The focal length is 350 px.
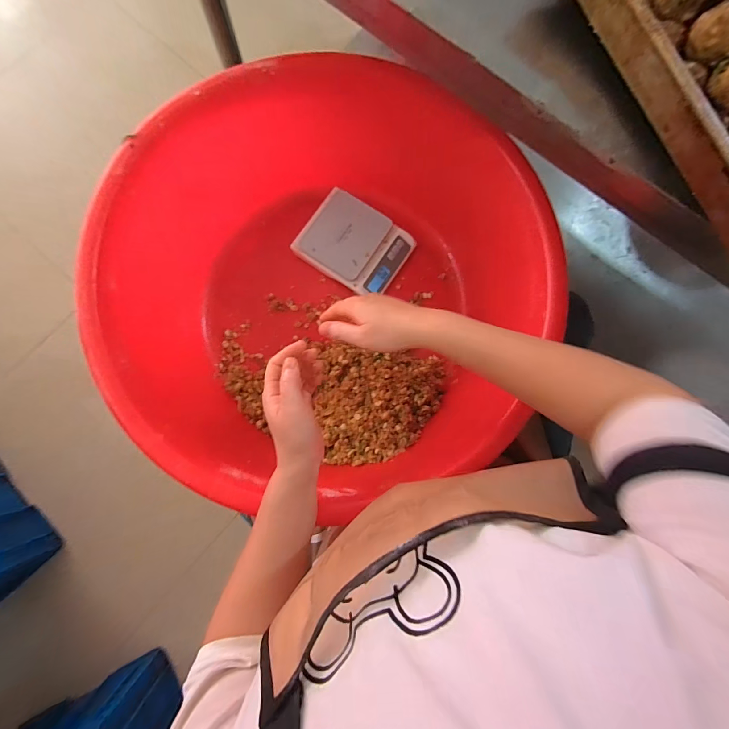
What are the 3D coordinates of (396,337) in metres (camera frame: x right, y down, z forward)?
(0.035, -0.030, 0.377)

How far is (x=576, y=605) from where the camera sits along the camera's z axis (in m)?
0.174

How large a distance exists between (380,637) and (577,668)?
0.343ft

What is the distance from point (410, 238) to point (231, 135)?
1.090 ft

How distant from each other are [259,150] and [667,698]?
71.4 cm

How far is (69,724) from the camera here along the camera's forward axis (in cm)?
81.6

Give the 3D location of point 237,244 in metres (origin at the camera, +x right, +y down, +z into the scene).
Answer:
(-0.233, -0.221, 0.632)

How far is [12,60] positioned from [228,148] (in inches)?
48.69

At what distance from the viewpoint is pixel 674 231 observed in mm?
374

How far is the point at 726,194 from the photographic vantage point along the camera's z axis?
29.4 centimetres

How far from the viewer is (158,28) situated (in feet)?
3.919

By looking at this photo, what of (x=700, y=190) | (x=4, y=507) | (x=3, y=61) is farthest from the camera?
(x=3, y=61)

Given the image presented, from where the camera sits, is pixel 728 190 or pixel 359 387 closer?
pixel 728 190

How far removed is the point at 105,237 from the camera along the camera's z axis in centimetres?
44.9

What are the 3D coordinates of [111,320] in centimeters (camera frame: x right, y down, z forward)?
(-32.6, -5.8, 44.8)

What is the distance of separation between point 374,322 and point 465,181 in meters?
0.342

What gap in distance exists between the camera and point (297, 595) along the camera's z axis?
0.276m

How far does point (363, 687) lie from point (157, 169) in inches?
24.36

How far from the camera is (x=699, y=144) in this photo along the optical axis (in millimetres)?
297

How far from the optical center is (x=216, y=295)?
62.3 cm

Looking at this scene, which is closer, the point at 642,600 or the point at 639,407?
the point at 642,600

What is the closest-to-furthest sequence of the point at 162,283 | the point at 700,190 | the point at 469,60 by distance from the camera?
1. the point at 700,190
2. the point at 469,60
3. the point at 162,283

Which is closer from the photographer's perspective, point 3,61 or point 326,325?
point 326,325
